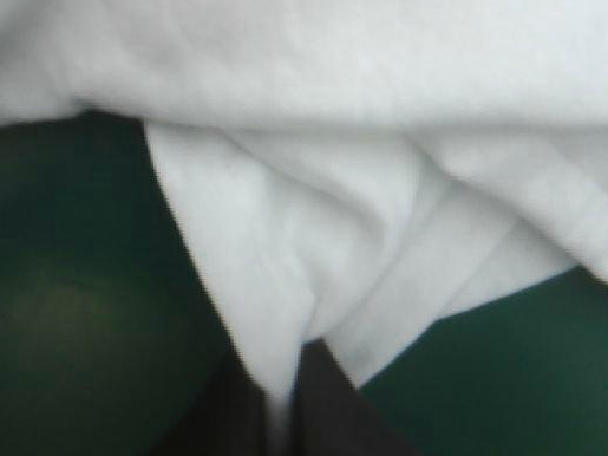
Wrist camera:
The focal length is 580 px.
distance camera to point (597,80)	94 mm
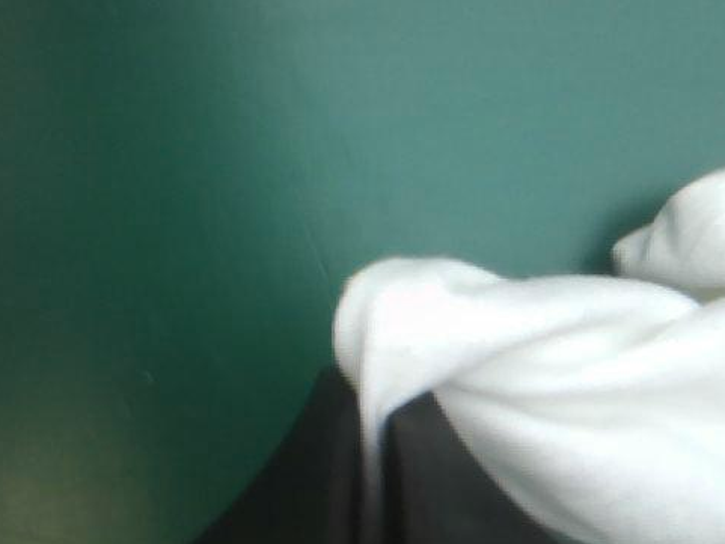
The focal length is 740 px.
distance camera to point (125,505)	283 mm
